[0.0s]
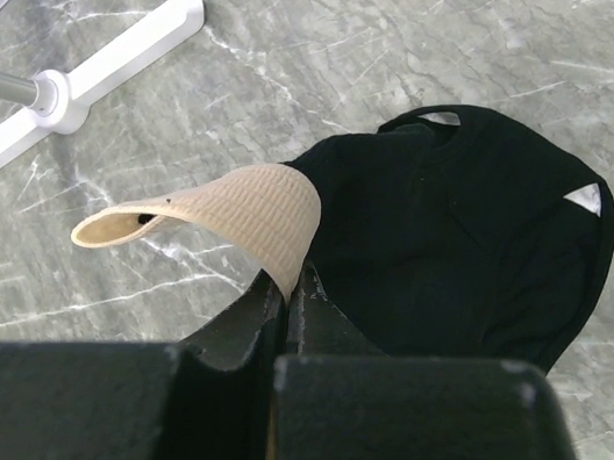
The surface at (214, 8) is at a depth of 39cm.
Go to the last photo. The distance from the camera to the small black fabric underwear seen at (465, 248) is 28cm.
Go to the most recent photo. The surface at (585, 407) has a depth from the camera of 26cm.
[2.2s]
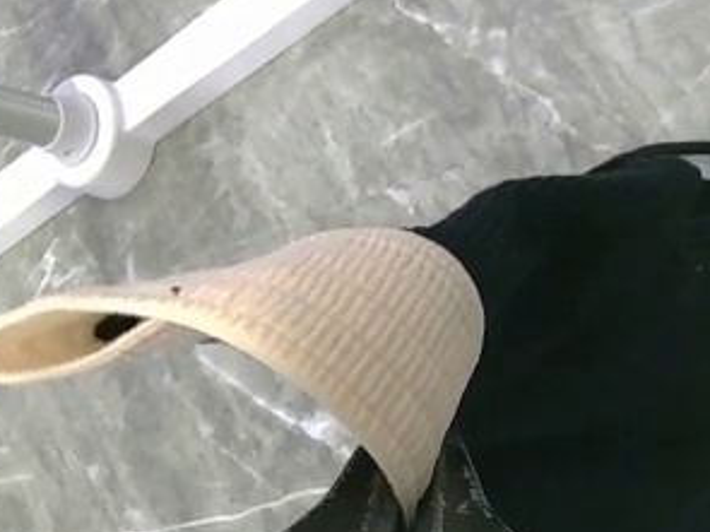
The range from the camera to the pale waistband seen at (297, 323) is 12cm.
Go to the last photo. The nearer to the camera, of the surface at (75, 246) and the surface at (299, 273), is the surface at (299, 273).
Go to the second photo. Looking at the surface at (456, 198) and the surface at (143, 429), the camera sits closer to the surface at (456, 198).
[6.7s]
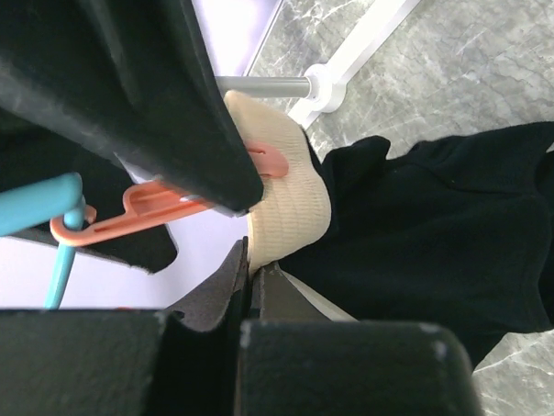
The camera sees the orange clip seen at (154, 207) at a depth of 11cm.
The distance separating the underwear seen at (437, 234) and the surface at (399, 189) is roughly 4cm.
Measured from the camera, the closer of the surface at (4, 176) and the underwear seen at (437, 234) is the surface at (4, 176).
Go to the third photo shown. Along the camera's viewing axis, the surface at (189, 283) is 48cm out.
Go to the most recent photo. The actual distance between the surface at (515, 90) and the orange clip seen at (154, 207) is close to 30cm.
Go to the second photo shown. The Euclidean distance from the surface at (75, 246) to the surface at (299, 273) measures 42cm.
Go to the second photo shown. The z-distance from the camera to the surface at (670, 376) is 28cm.
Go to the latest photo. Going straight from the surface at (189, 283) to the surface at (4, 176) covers 40cm.
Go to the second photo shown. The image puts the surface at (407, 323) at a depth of 12cm.
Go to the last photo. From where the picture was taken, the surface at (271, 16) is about 57cm away.
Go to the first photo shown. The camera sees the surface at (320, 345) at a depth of 8cm.
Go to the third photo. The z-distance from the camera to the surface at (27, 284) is 40cm.
